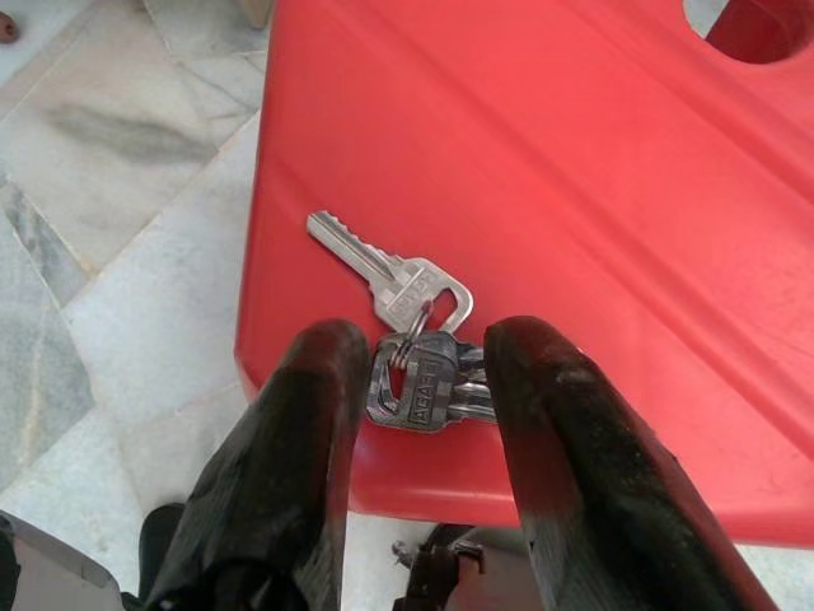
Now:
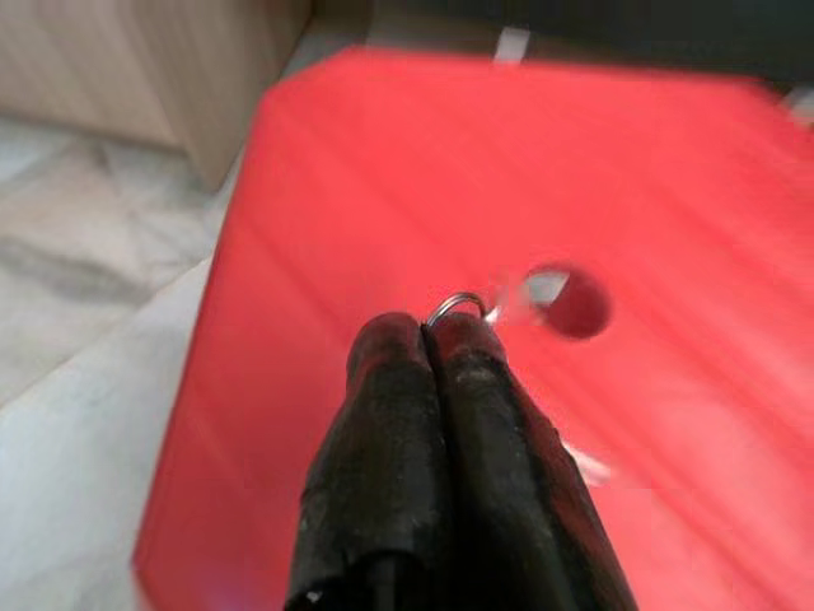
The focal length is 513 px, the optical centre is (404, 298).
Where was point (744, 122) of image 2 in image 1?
out of view
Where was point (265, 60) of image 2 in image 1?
out of view
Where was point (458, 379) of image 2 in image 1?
on the gripper
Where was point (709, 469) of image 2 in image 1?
out of view
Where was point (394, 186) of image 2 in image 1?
out of view
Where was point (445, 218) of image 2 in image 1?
out of view
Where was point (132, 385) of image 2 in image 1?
[212, 241]
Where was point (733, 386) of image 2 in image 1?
out of view
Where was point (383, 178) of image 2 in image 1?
out of view
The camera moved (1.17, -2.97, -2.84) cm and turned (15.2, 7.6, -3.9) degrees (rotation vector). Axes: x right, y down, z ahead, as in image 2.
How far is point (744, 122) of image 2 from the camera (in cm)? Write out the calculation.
Same point in image 1: out of view, so can't triangulate
Estimated depth ≈ 22.1 cm
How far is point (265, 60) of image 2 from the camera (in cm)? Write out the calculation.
Same point in image 1: out of view, so can't triangulate
Estimated depth ≈ 77.4 cm
